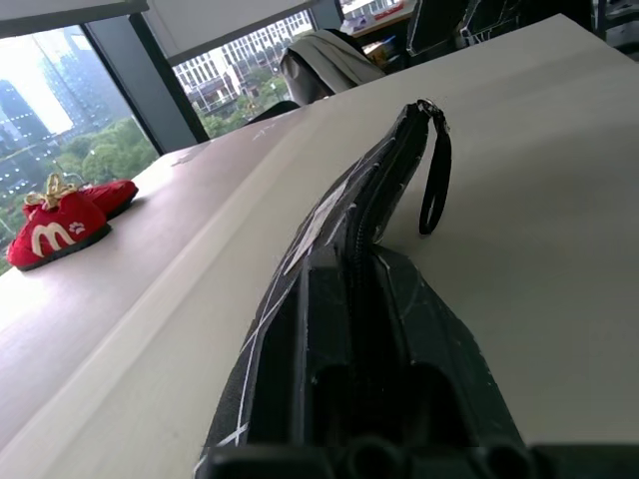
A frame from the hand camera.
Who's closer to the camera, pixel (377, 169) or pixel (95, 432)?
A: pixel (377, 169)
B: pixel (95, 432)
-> A
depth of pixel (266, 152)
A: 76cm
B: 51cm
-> B
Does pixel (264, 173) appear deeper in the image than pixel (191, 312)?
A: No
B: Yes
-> B
